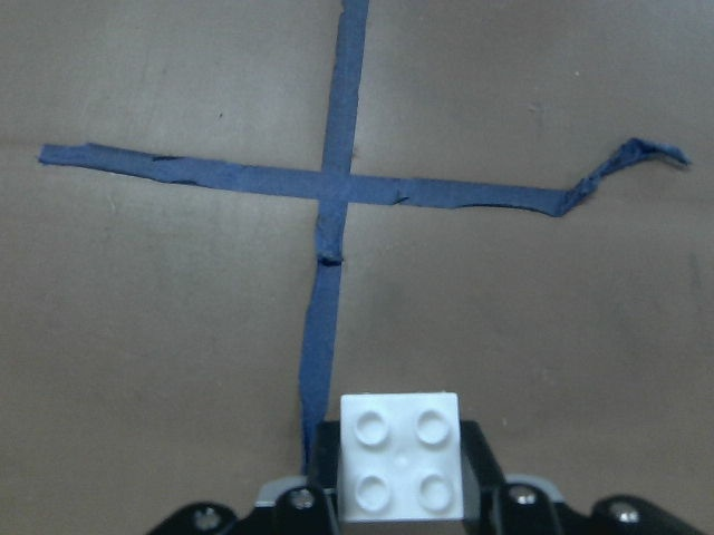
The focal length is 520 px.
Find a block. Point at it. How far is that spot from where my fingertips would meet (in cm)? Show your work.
Where the fingertips would meet: at (398, 457), depth ~ 16.0 cm
Block: at (399, 459), depth ~ 13.2 cm
Ahead = object depth - fingertip depth = 13.2 - 16.0 = -2.8 cm
Right of the fingertips ~ -0.2 cm
Down from the fingertips ~ -1.0 cm
Distance = sqrt(ahead**2 + right**2 + down**2) = sqrt((-2.8)**2 + (-0.2)**2 + (-1.0)**2) = 3.0 cm
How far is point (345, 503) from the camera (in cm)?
12.9
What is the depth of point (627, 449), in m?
0.16
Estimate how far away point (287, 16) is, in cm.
19.6
